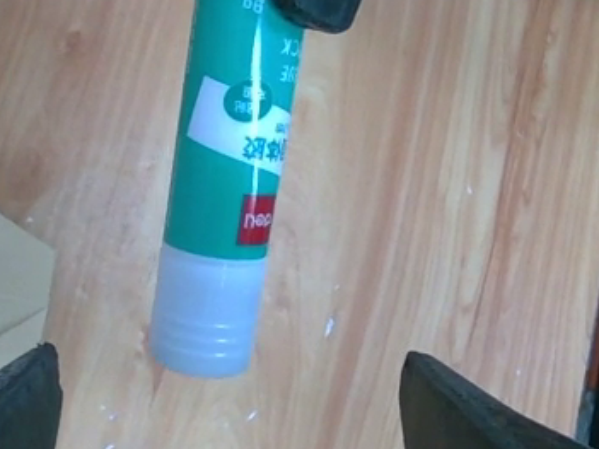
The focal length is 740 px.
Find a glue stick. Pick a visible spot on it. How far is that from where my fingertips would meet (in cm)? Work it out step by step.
Where the fingertips would meet: at (229, 368), depth ≈ 14.9 cm
Glue stick: at (246, 45), depth ≈ 11.7 cm
Forward = object depth - fingertip depth = 11.7 - 14.9 = -3.2 cm
Right of the fingertips ≈ 0.3 cm
Down from the fingertips ≈ -5.5 cm
Distance = √(forward² + right² + down²) = √((-3.2)² + 0.3² + (-5.5)²) = 6.4 cm
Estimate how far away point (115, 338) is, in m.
0.26
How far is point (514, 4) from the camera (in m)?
0.34
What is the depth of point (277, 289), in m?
0.28
